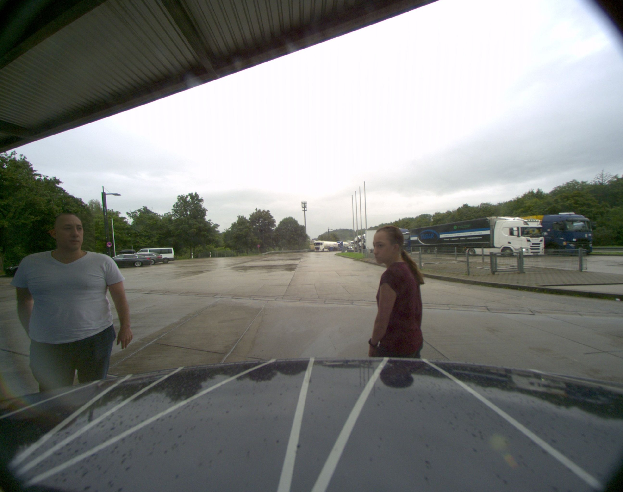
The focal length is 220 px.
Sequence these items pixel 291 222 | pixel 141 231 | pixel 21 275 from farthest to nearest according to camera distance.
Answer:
pixel 291 222
pixel 141 231
pixel 21 275

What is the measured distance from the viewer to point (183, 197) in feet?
138

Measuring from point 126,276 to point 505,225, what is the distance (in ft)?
106

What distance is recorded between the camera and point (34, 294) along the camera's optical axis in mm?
1474

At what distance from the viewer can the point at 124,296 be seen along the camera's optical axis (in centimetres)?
828

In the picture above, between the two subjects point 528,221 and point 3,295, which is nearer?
point 3,295

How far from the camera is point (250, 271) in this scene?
1548 cm

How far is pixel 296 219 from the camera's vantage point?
6802 centimetres

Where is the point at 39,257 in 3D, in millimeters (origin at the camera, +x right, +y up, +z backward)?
(-1788, -57, -1434)

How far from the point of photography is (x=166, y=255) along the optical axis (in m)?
28.1

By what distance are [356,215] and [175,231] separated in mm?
32695

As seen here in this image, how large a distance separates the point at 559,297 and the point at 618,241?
43152mm

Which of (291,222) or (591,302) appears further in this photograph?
(291,222)

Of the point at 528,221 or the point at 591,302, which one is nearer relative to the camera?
the point at 591,302

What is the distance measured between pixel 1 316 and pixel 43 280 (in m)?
0.33

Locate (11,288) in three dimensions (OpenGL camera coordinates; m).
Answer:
(-1.98, -0.26, -1.44)

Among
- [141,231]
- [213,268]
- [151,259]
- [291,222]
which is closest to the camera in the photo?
[213,268]

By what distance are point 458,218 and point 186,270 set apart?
5604cm

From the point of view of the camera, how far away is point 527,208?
37218 mm

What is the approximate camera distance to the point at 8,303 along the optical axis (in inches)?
55.5

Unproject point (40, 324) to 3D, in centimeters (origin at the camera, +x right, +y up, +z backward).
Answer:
(-180, -51, -145)

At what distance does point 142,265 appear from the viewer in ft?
75.0

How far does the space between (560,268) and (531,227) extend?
50.8ft
